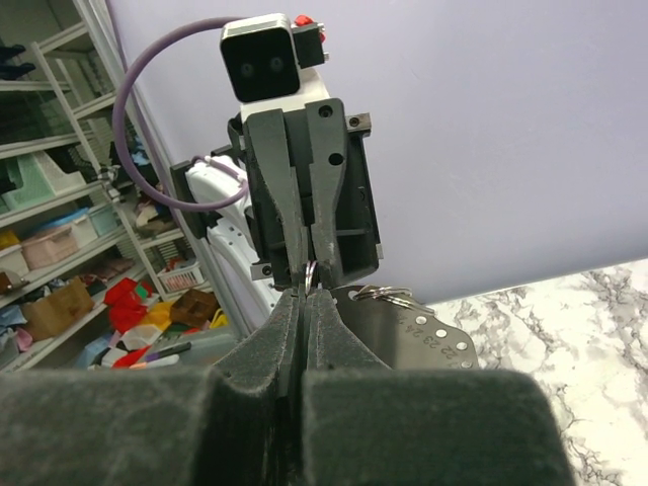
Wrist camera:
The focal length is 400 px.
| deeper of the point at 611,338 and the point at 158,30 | the point at 158,30 |
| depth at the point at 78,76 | 256.5cm |
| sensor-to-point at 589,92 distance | 61.8cm |
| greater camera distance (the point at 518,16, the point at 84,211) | the point at 84,211 |
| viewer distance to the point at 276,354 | 8.3cm |
